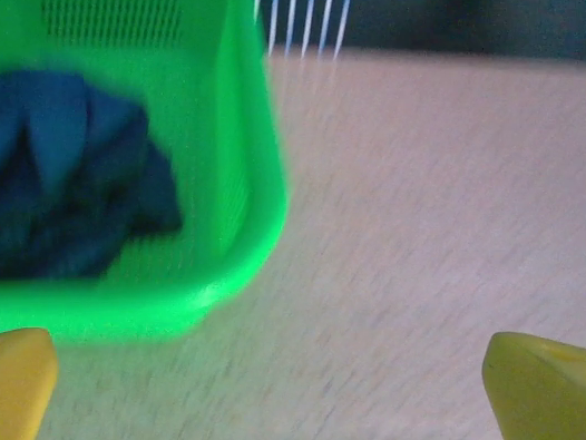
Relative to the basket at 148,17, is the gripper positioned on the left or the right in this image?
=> right
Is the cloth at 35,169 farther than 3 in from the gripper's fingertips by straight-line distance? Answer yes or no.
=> yes
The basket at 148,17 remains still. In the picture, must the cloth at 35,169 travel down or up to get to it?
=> up
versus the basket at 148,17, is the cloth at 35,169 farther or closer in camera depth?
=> closer
